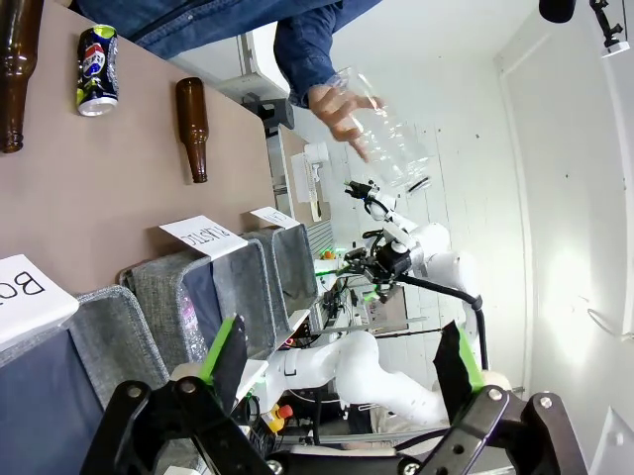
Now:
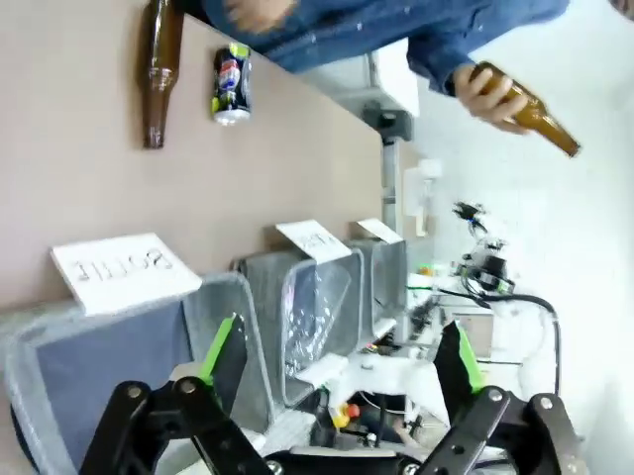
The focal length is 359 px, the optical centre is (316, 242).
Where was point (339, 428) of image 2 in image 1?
[277, 432]
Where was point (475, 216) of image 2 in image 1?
[370, 193]
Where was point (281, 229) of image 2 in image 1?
[167, 228]
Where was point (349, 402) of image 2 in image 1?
[280, 403]
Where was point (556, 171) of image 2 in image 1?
[444, 140]
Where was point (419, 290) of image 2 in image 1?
[326, 275]
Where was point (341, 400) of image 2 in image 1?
[271, 403]
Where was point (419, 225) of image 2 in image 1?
[314, 210]
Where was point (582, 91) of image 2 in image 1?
[465, 60]
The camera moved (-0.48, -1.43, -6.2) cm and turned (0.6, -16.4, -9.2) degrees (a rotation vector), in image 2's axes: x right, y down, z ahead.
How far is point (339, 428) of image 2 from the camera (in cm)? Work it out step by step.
Same point in image 1: (277, 432)
Lens distortion: too large to triangulate
Depth by eye ~ 114.0 cm
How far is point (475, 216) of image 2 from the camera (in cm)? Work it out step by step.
Same point in image 1: (370, 193)
Lens distortion: too large to triangulate
Depth by eye ~ 211.1 cm
